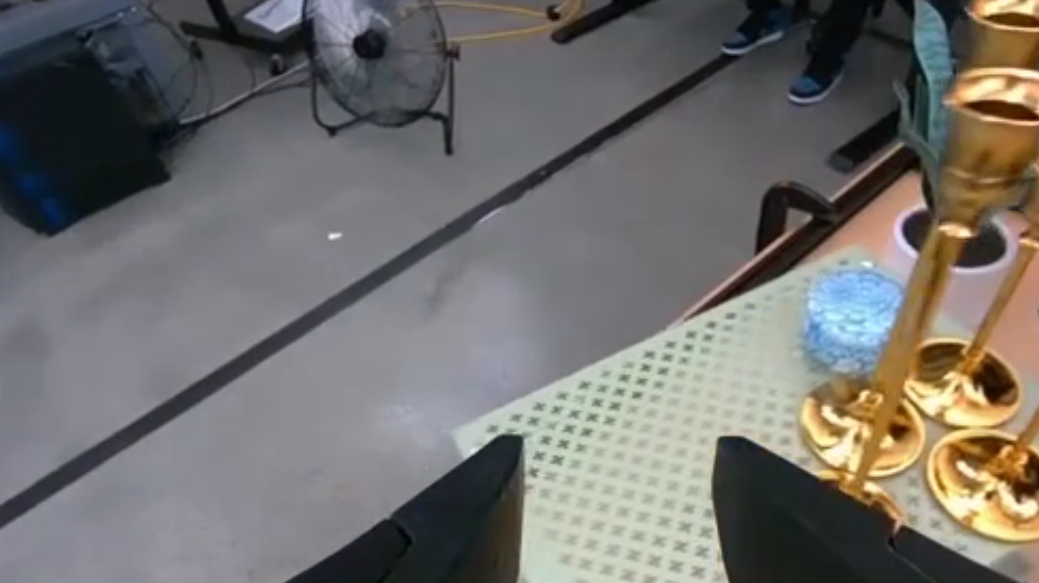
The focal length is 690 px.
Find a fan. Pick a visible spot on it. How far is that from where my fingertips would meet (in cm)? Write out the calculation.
Where the fingertips would meet: pixel (617, 465), depth ≈ 11.0 cm
Fan: pixel (384, 54), depth ≈ 227.8 cm
Forward = object depth - fingertip depth = 227.8 - 11.0 = 216.8 cm
Right of the fingertips ≈ -57.2 cm
Down from the fingertips ≈ -98.6 cm
Total distance = √(forward² + right² + down²) = √(216.8² + (-57.2)² + (-98.6)²) = 244.9 cm
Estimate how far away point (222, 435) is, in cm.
170.6
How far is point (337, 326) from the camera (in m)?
1.919
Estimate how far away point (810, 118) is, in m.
2.371
